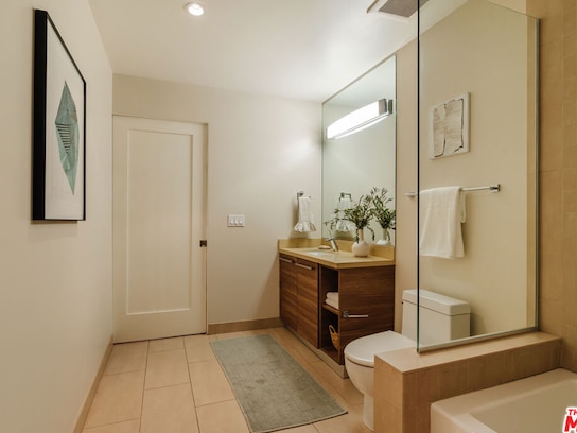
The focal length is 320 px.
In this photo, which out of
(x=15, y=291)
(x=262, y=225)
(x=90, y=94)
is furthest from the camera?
(x=262, y=225)

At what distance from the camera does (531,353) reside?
147 centimetres

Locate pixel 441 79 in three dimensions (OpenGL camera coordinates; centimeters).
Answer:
(76, 69, -164)

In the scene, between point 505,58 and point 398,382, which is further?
point 505,58

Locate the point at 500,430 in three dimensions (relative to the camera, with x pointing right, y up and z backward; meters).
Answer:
(0.80, -0.81, -1.25)

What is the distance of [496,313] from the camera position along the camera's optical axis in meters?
1.64

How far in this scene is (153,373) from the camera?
2.39 meters

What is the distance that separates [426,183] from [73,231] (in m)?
1.85

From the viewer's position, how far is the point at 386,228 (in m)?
2.64

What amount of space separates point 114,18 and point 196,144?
1285 mm

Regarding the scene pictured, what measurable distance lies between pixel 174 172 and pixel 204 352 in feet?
5.58

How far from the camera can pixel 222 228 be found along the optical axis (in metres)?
3.21

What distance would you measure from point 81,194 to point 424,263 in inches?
74.0

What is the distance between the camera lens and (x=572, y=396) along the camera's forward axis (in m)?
1.41

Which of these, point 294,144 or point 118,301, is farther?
point 294,144

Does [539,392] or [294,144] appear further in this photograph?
[294,144]

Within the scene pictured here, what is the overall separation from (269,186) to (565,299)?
248cm

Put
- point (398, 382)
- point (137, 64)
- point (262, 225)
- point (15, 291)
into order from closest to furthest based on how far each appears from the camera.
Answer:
point (15, 291)
point (398, 382)
point (137, 64)
point (262, 225)

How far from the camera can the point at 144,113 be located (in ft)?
9.69

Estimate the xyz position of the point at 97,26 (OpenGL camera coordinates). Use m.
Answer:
(-1.31, 1.29, -2.12)

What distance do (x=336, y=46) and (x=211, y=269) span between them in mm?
2265

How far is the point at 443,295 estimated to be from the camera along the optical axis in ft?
5.68

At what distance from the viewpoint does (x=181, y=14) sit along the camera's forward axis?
2022 millimetres
